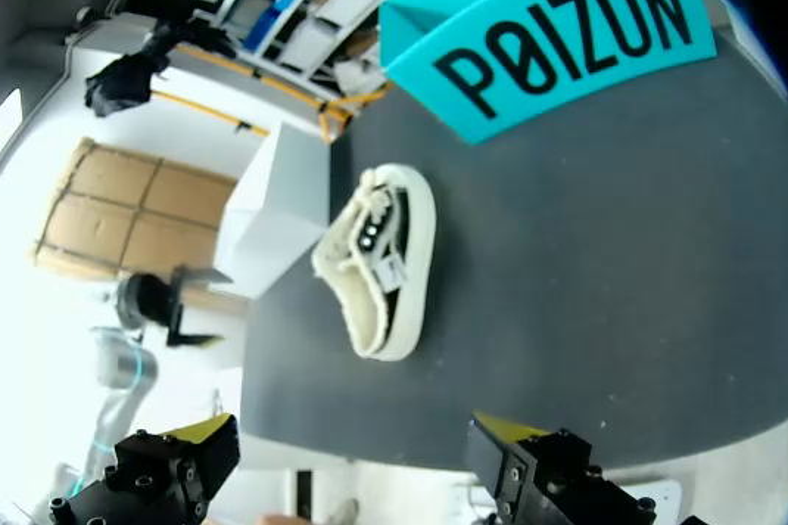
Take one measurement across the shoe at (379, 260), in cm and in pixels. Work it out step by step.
Physical size: about 14.2 cm
Opposite edges: (313, 251), (430, 268)
Apparent size = sqrt((430 - 313)^2 + (268 - 251)^2) = 118 px
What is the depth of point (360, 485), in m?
1.367
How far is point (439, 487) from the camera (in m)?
1.024
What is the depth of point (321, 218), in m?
0.581
